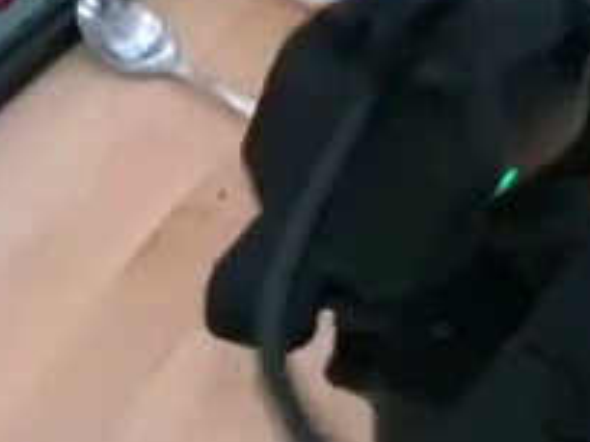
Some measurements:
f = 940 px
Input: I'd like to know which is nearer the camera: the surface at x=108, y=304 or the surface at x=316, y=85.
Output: Of the surface at x=108, y=304 and the surface at x=316, y=85, the one in front from the camera's view is the surface at x=316, y=85.
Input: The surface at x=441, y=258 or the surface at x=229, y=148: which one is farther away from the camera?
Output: Checking the surface at x=441, y=258 against the surface at x=229, y=148, the farther from the camera turns out to be the surface at x=229, y=148.
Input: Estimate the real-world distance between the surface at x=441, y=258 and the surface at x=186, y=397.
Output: The straight-line distance between the surface at x=441, y=258 and the surface at x=186, y=397 is 26.9 cm.
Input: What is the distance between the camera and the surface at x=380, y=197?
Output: The distance between the lens and the surface at x=380, y=197 is 21.3 cm.
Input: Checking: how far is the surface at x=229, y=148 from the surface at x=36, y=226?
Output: The surface at x=229, y=148 and the surface at x=36, y=226 sit about 10.0 cm from each other.
